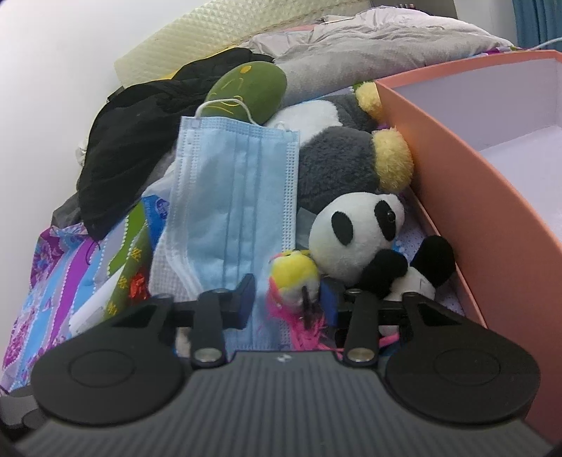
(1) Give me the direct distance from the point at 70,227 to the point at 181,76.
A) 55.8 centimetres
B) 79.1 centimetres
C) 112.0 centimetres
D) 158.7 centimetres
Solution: A)
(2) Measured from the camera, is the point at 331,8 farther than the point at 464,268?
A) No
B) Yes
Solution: B)
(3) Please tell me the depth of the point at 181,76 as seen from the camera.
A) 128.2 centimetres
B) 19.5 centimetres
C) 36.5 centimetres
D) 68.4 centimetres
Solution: D)
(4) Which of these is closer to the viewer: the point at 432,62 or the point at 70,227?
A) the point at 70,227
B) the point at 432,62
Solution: B)
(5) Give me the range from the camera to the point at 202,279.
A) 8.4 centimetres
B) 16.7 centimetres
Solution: B)
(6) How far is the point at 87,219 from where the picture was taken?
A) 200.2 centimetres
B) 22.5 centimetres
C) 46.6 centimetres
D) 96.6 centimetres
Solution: C)
